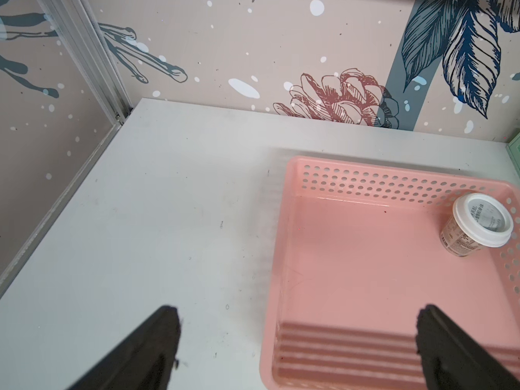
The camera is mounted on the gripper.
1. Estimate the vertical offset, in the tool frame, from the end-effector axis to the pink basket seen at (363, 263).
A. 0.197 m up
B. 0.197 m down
B
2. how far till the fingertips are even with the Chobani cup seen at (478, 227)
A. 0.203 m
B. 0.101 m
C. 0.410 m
A
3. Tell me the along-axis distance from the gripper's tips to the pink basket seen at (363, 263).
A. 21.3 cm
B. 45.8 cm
A
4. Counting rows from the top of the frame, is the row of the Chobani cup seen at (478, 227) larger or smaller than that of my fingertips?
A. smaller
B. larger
A
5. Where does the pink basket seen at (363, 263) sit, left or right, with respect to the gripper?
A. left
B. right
B
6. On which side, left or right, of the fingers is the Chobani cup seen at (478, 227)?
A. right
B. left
A
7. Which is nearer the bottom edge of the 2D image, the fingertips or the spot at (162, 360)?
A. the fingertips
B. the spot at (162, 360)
B
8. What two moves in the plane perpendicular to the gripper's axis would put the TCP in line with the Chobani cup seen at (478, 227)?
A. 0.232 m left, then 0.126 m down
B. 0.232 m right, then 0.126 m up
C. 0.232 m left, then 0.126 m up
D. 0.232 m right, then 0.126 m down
D
